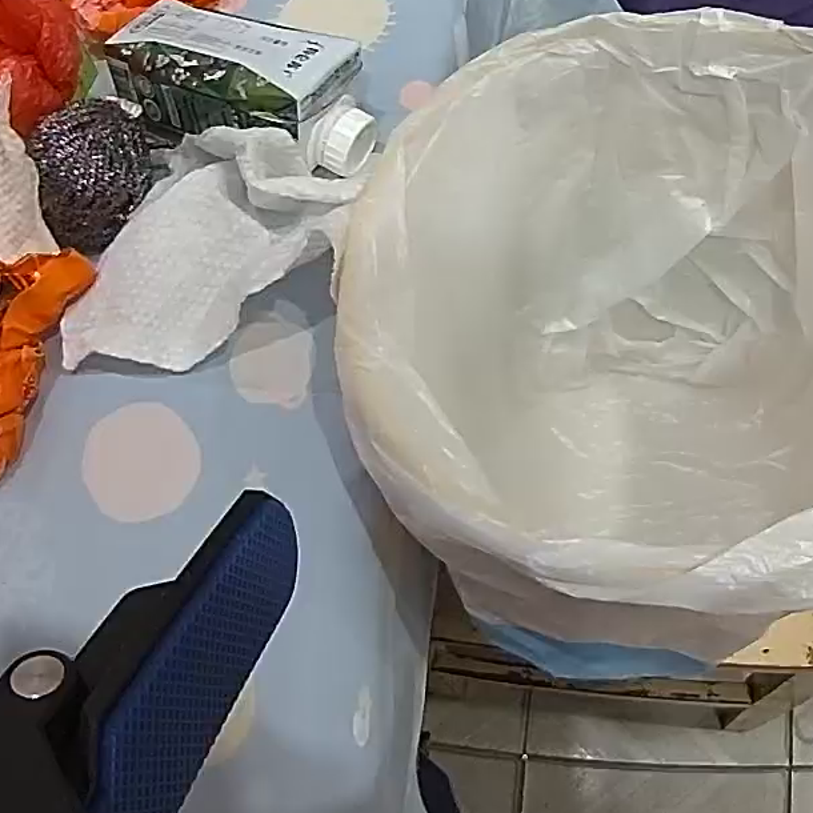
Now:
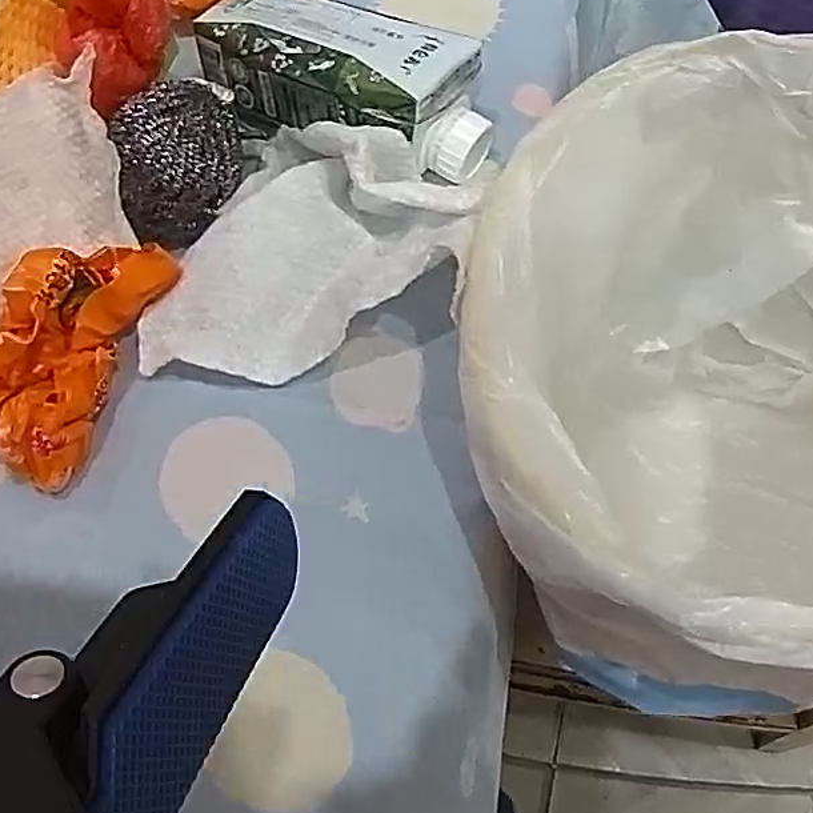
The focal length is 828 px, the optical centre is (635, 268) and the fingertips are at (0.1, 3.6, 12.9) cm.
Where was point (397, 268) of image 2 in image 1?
[281, 255]
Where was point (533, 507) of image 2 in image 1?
[398, 464]
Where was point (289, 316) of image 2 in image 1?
[193, 308]
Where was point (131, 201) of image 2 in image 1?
[50, 212]
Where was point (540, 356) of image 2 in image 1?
[424, 332]
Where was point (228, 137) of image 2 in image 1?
[135, 148]
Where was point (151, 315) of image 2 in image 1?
[71, 314]
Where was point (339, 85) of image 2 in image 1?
[230, 92]
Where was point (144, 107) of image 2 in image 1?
[58, 125]
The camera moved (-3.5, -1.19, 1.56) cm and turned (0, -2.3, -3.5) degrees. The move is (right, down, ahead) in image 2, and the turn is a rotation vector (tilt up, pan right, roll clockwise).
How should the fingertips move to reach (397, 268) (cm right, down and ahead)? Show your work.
Match in image 1: (281, 255)
Lens distortion: too large to triangulate
Estimated depth ≈ 26.7 cm
Right of the camera ≈ -7.9 cm
Down from the camera ≈ 0.0 cm
Offset = (right, down, depth) - fingertips = (-7.9, 0.0, 26.7) - (0.1, 3.6, 12.9) = (-8.0, -3.6, 13.8) cm
Is that point where the fingertips would close? no
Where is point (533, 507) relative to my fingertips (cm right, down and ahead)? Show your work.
Match in image 1: (398, 464)
Lens distortion: too large to triangulate
Estimated depth ≈ 21.6 cm
Right of the camera ≈ -2.8 cm
Down from the camera ≈ 6.4 cm
Offset = (right, down, depth) - fingertips = (-2.8, 6.4, 21.6) - (0.1, 3.6, 12.9) = (-2.9, 2.8, 8.7) cm
Is that point where the fingertips would close? no
